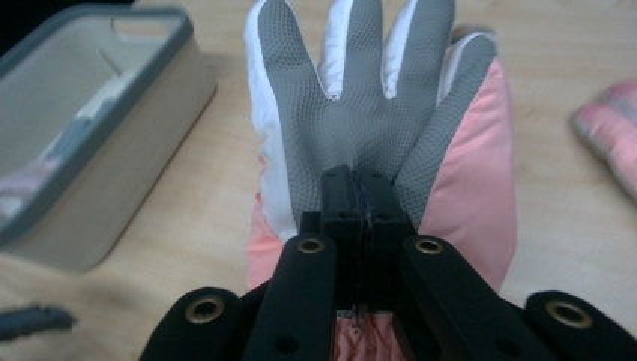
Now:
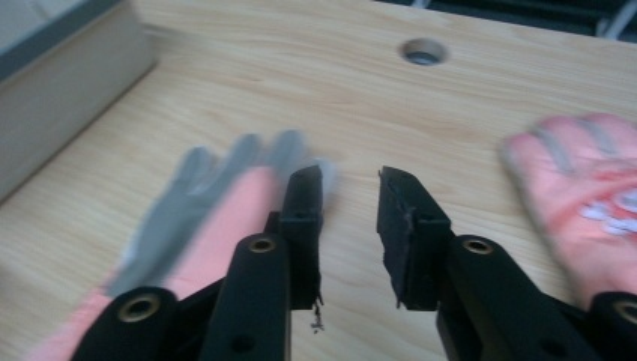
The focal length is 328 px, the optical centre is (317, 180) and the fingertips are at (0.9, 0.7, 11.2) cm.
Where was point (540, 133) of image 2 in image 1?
[608, 103]
